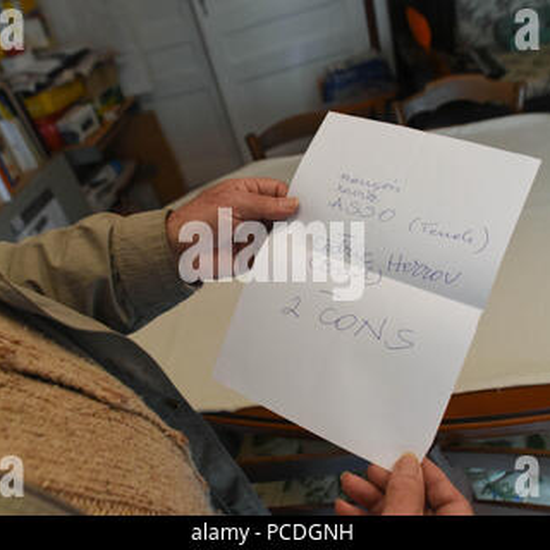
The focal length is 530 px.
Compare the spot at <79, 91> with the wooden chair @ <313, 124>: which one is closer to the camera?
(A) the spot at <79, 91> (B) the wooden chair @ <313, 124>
B

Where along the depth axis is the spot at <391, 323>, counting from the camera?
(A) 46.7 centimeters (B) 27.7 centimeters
A

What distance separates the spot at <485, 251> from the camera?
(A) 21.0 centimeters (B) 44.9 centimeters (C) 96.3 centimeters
B

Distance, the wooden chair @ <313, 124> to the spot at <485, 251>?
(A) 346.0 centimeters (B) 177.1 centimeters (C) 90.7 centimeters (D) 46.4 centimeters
C

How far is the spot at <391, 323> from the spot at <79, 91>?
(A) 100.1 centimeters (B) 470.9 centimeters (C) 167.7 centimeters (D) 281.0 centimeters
C

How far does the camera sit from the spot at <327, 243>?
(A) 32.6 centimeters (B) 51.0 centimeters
B

